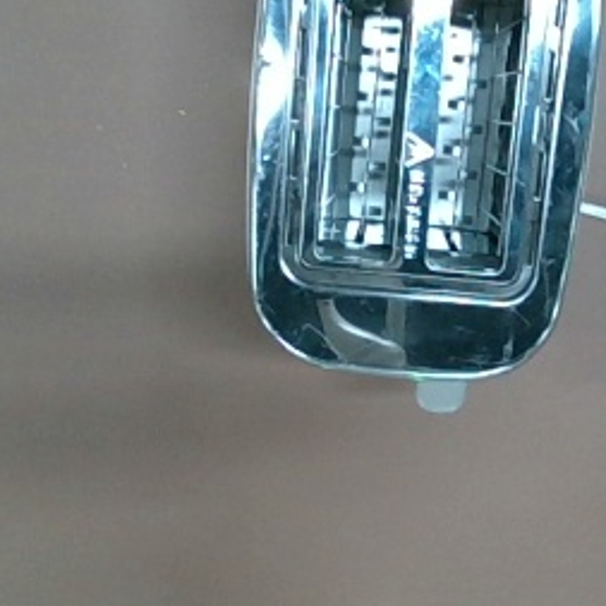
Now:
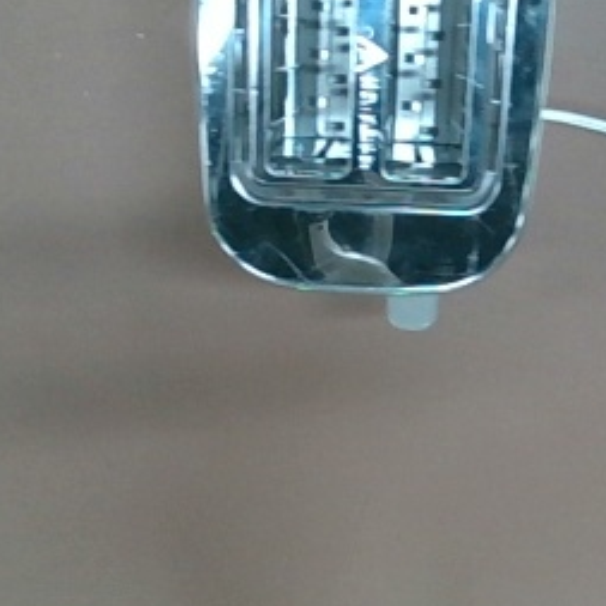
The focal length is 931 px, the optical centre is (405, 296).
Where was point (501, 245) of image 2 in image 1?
[536, 337]
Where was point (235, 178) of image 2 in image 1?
[283, 261]
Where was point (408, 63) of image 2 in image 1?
[445, 153]
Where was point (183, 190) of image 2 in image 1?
[213, 263]
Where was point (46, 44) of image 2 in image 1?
[90, 116]
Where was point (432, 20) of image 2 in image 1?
[468, 113]
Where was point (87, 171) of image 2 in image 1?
[120, 240]
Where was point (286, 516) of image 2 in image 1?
[294, 589]
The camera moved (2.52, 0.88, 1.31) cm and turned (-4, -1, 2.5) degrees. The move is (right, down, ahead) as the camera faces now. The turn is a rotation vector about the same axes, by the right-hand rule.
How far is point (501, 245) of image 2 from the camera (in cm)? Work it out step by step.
In image 1: (536, 337)
Lens distortion: small
Corrected for the turn = (536, 337) rotated by (4, 1, -2.5) degrees = (553, 266)
Shift in x = 553 - 501 = 52 px
Pixels from centre = 553 - 405 = 148 px
Depth = (focal length * move right - pixels from centre * move ahead) / shift = (931 * 2.52 - 148 * 1.31) / 52 = (2346.12 - 193.88) / 52 = 2152.24 / 52 = 41.4 cm
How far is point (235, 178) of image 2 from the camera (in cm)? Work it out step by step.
In image 1: (283, 261)
Lens distortion: small
Corrected for the turn = (283, 261) rotated by (4, 1, -2.5) degrees = (296, 201)
Shift in x = 296 - 235 = 61 px
Pixels from centre = 296 - 405 = -109 px
Depth = (focal length * move right - pixels from centre * move ahead) / shift = (931 * 2.52 - (-109) * 1.31) / 61 = (2346.12 - (-142.79)) / 61 = 2488.91 / 61 = 40.8 cm
